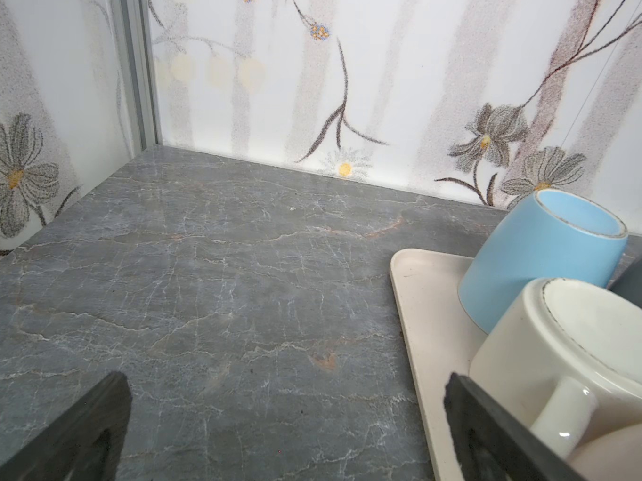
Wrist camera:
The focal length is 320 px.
Input: I want to add a text label beside the white mug at 582,366 on its side facing the gripper. Should it go to the right or left of the white mug at 582,366?
A: right
B: left
Output: B
Input: With scissors working down from the picture's top, which of the light blue mug at 557,237 or the white mug at 582,366 do they reach first?
A: the light blue mug
B: the white mug
Output: A
Input: If a vertical line through the gripper splits the frame and I delete the piece lacking the white mug at 582,366, is it the right or left piece that gets deleted?
A: right
B: left
Output: B
